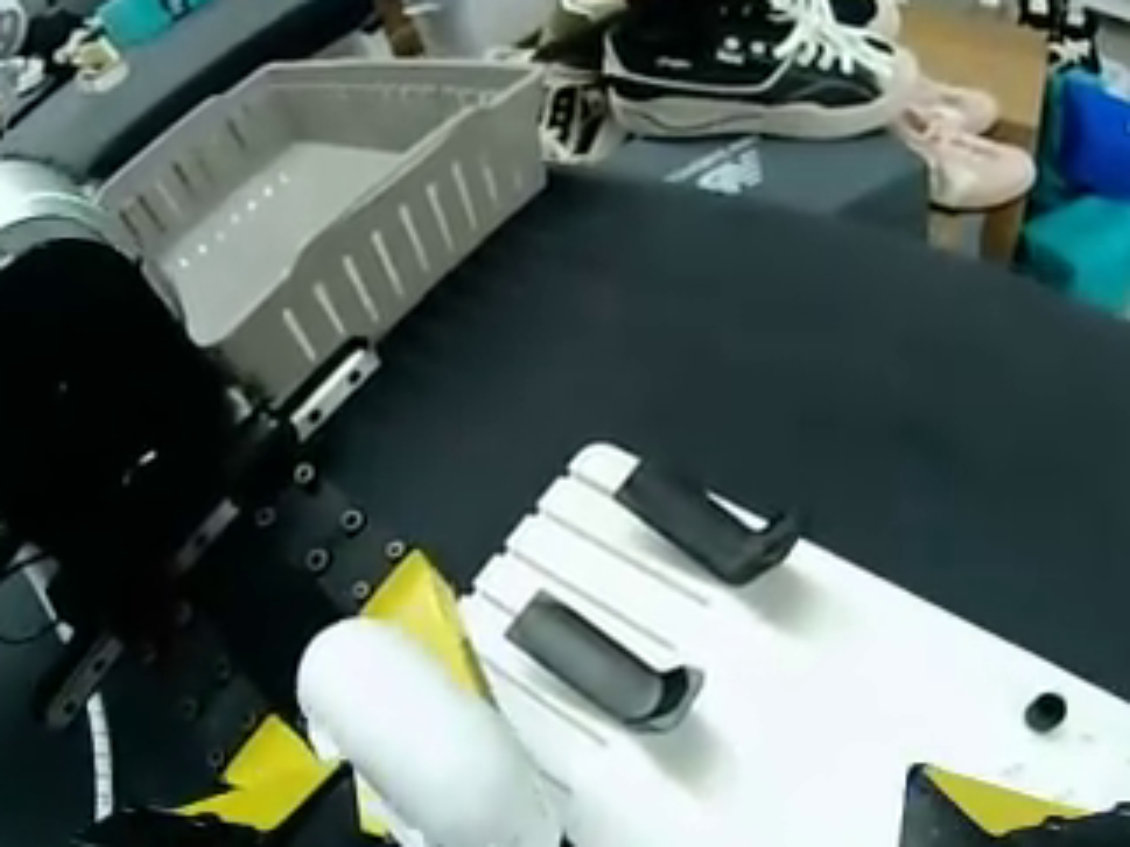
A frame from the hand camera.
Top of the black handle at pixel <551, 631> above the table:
4 centimetres.
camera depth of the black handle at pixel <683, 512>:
25 centimetres.
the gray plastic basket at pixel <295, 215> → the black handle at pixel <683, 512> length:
42 centimetres.
